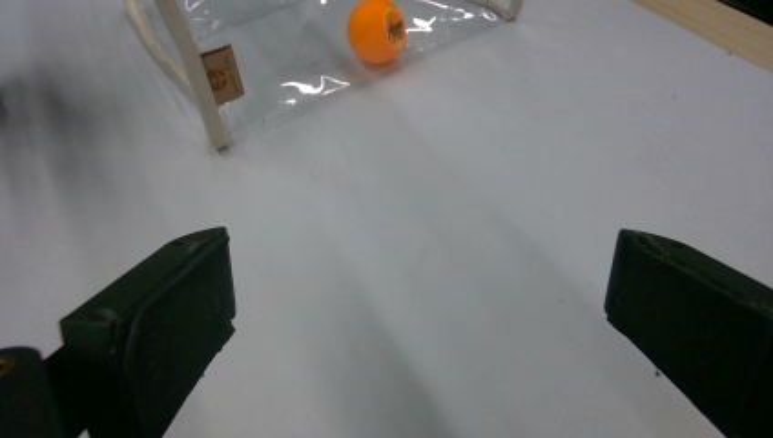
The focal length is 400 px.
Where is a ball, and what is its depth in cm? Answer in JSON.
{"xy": [378, 31], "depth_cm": 25.5}
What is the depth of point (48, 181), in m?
0.235
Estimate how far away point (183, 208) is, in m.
0.222
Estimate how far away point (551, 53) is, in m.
0.286
